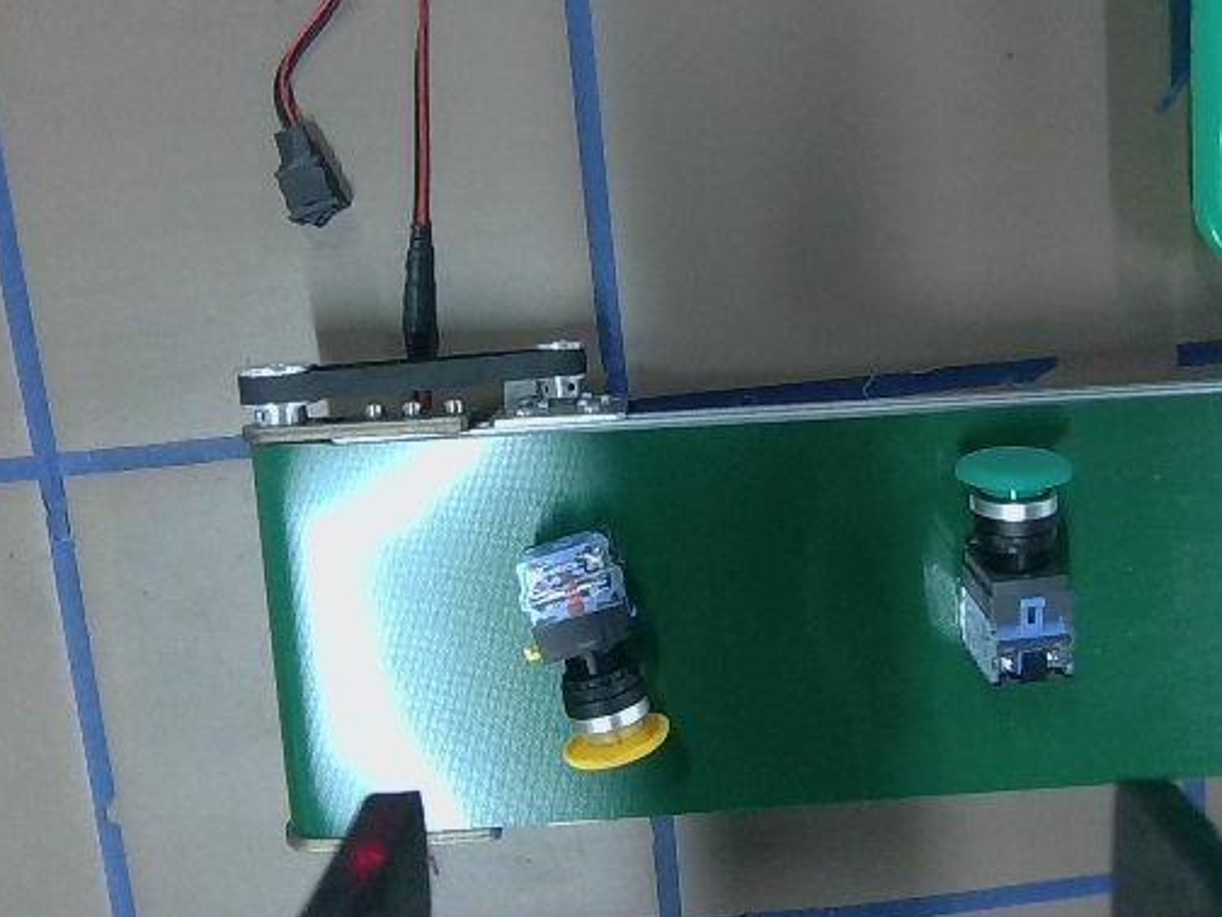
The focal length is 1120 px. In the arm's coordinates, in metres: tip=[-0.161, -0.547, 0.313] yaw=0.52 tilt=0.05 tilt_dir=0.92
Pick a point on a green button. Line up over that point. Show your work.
Green button: pixel (1009, 474)
Spot straight below the gripper: (683, 502)
Offset right in the image ≈ 0.113 m
Offset up in the image ≈ 0.009 m
Image right, in the arm's axes = (cos(yaw), sin(yaw)) = (cos(0.52), sin(0.52)) = (0.868, 0.497)
Image up, in the arm's axes = (-sin(yaw), cos(yaw)) = (-0.497, 0.868)
Move = offset right × image right + offset up × image up = 0.113 × (0.868, 0.497) + 0.009 × (-0.497, 0.868) = (0.094, 0.064) m
New position = tip + move = (-0.161, -0.547) + (0.094, 0.064) = (-0.067, -0.483) m
Distance to move = √(0.094² + 0.064²) = 0.114 m
Lined up already (within 0.02 m)? 0.114 ≥ 0.02, so no
